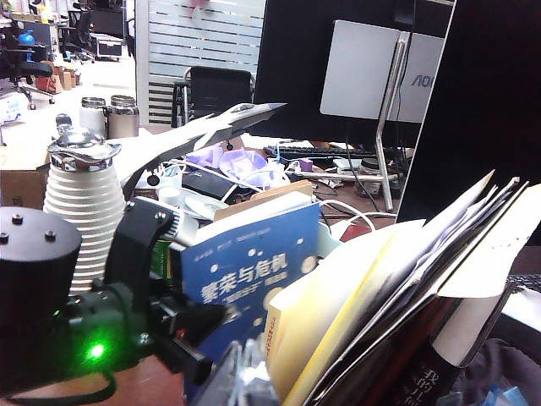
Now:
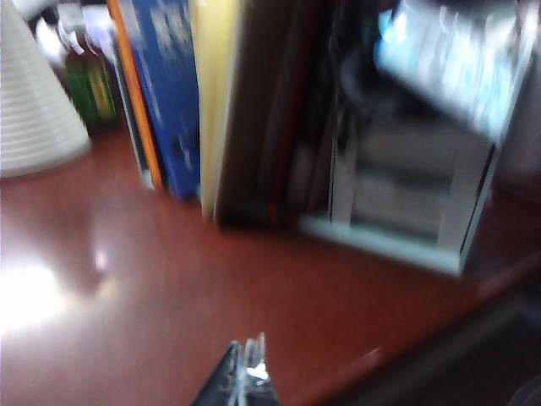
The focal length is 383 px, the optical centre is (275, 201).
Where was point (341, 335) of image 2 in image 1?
out of view
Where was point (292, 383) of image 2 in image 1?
out of view
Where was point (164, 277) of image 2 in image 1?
out of view
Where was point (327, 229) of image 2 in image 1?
out of view
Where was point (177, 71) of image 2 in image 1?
[241, 334]
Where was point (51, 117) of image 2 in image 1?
hidden
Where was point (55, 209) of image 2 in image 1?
out of view
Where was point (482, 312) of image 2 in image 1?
out of view
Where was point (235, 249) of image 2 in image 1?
out of view
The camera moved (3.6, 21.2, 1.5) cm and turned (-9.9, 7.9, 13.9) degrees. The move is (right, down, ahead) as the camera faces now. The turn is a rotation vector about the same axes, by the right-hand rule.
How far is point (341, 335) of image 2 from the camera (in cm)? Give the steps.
Match in image 1: out of view, so can't triangulate
Depth ≈ 27.4 cm
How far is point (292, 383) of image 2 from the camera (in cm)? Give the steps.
Match in image 1: out of view, so can't triangulate
Depth ≈ 24.4 cm
